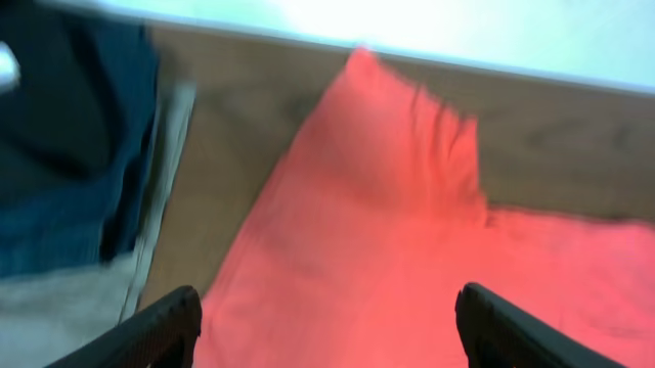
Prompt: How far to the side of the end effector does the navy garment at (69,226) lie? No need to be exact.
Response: 8 in to the left.

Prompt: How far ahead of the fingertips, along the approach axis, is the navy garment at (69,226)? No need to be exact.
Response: 6 in.

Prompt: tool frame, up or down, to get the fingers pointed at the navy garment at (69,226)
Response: Down.

